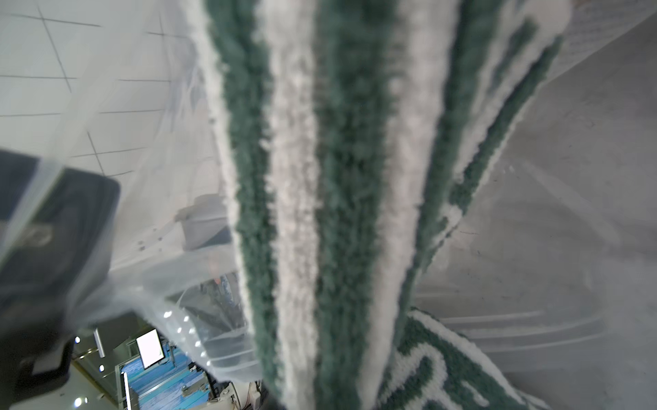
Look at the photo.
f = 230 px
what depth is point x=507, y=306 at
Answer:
Approximately 6.7 inches.
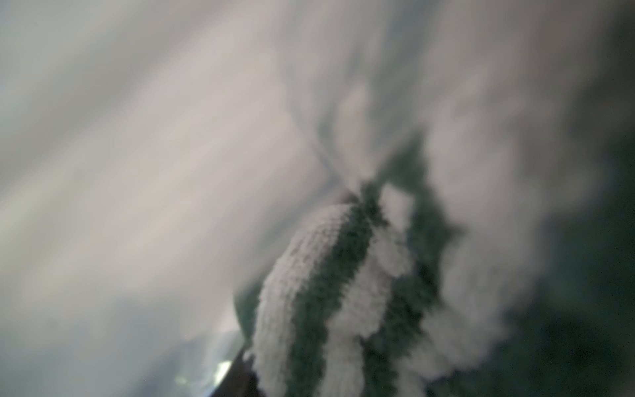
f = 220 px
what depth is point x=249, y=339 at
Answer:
Approximately 2.5 inches.
